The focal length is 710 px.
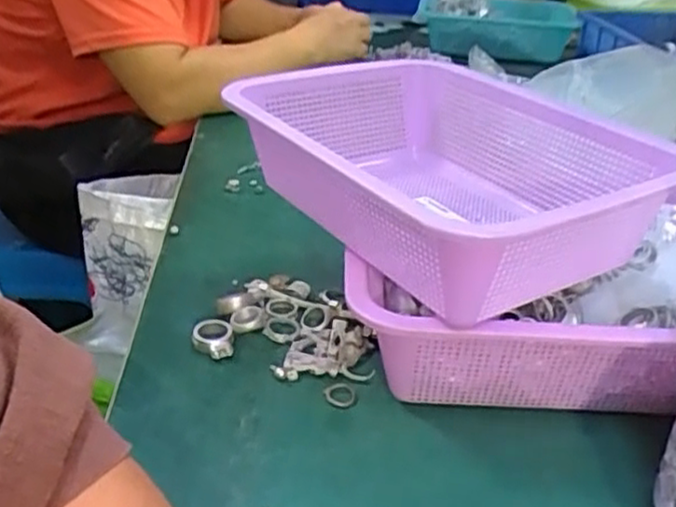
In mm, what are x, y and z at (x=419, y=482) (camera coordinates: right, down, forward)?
(44, 124, 385)

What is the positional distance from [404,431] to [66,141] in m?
0.67

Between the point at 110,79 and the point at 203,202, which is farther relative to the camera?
the point at 110,79

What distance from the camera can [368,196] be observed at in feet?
1.14

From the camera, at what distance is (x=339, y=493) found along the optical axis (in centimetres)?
37.6

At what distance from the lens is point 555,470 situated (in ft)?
1.30

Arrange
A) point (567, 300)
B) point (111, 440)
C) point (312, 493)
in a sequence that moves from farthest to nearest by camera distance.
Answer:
1. point (567, 300)
2. point (312, 493)
3. point (111, 440)

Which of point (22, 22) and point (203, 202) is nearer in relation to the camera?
point (203, 202)

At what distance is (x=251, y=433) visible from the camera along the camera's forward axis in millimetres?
410

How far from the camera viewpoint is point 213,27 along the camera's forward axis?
0.98 meters

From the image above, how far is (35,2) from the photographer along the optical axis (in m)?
0.87

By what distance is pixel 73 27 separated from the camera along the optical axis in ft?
2.61

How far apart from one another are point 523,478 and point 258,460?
0.478 ft

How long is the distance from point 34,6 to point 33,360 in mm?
730

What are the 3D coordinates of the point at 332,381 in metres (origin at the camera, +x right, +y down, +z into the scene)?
(-0.003, 0.081, 0.448)

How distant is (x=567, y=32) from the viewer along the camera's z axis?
1202 mm

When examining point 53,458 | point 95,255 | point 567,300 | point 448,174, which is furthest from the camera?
point 95,255

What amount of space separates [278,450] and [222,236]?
0.835ft

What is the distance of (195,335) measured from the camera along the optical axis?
0.47m

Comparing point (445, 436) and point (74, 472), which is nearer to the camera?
point (74, 472)

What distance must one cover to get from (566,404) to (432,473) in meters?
0.10

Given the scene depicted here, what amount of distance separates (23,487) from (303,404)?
20.2 cm

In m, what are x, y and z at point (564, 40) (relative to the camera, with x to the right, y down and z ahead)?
(0.401, -0.377, 1.240)
